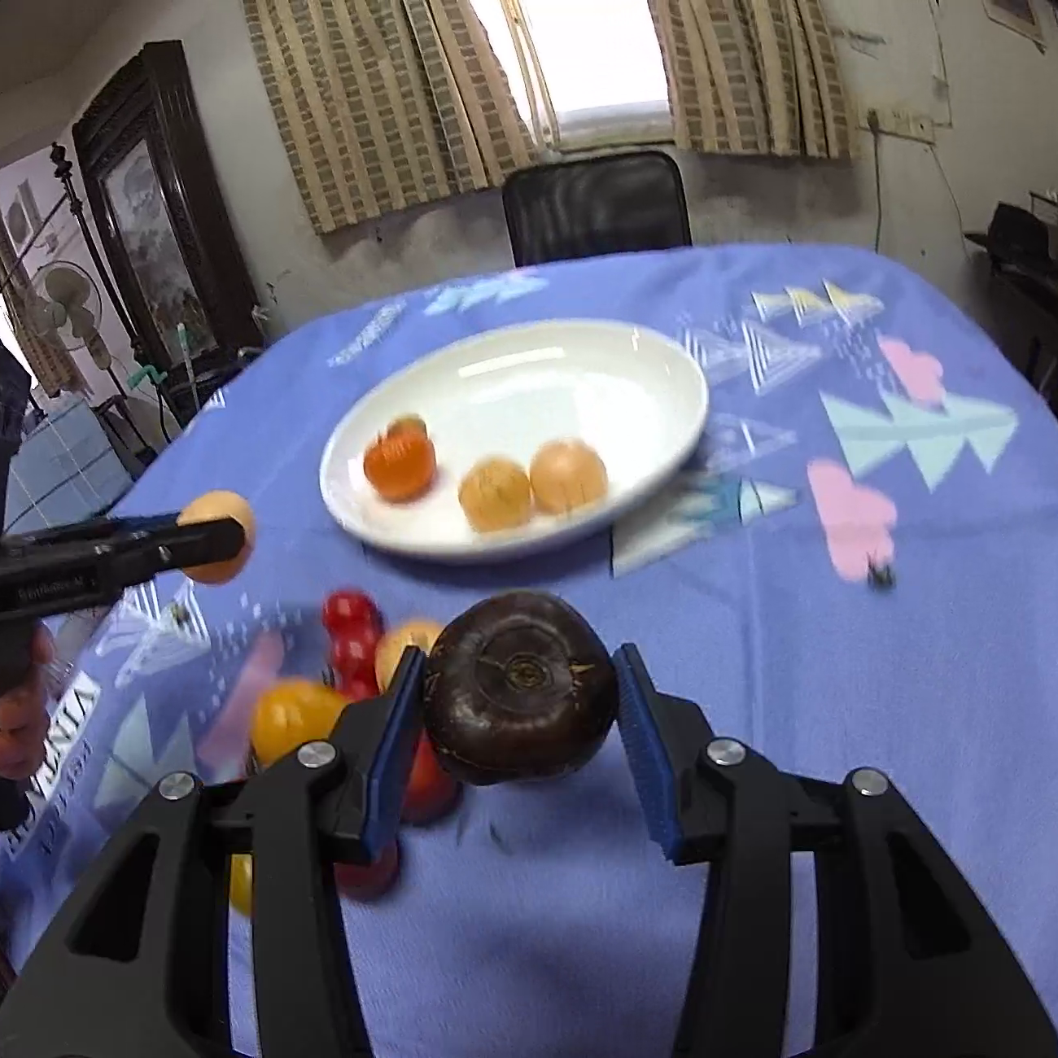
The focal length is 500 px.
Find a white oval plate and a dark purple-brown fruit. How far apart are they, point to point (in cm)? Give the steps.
White oval plate: pixel (618, 387), depth: about 34.7 cm
Dark purple-brown fruit: pixel (518, 674), depth: about 10.9 cm
Offset in the image plane: about 15.2 cm
Depth offset = 34.7 - 10.9 = 23.8 cm
Total distance = sqrt(offset in the image plane^2 + depth offset^2) = sqrt(15.2^2 + 23.8^2) = 28.2 cm
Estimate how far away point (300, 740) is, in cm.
15.0
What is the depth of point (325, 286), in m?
1.44
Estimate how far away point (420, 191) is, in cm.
114.0
